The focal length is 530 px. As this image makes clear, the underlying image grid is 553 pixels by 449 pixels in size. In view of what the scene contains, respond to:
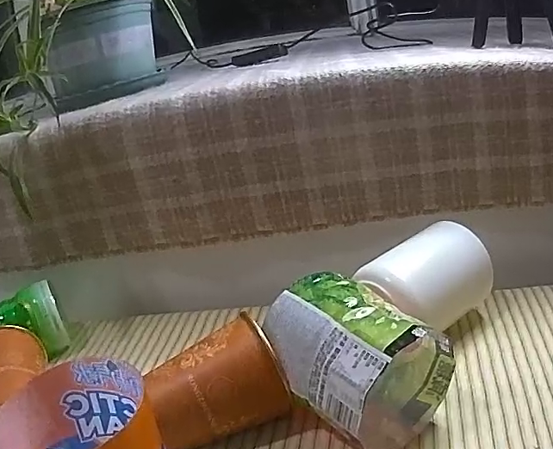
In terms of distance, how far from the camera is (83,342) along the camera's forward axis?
0.466m

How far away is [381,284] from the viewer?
35.5 centimetres

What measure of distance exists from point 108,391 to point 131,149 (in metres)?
0.300

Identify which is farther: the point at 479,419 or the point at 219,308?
the point at 219,308

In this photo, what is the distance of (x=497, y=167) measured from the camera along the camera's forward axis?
1.375 ft

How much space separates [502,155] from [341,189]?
0.140 metres

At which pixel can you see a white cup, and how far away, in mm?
(427, 273), 363 mm

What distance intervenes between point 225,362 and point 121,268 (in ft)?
0.754

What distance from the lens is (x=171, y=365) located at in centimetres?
31.3

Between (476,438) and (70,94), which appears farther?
(70,94)

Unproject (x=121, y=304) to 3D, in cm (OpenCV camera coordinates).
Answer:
(-15.7, 7.8, 51.5)

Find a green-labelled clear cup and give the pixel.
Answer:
(364,368)

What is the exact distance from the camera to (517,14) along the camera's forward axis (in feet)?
1.585

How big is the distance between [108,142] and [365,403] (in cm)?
31.9

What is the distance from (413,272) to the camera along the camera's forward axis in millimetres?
361

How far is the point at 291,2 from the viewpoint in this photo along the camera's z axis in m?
1.134

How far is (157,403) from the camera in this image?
0.299 metres

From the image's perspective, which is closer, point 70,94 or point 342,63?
point 342,63

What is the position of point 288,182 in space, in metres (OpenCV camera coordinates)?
(0.010, -0.035, 0.446)
